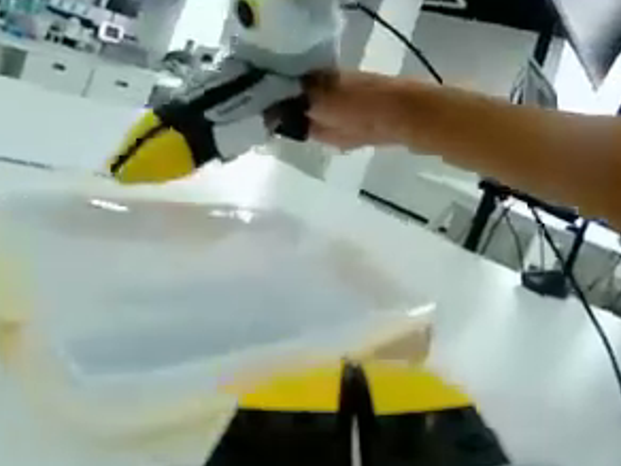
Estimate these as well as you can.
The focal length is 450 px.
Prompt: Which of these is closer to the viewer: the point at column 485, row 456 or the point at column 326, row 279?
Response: point at column 485, row 456

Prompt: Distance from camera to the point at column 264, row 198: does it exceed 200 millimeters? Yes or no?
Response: yes

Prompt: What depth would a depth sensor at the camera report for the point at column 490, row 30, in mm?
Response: 4327

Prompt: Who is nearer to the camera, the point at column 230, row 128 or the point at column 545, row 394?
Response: point at column 230, row 128

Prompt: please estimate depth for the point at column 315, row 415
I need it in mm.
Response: 92

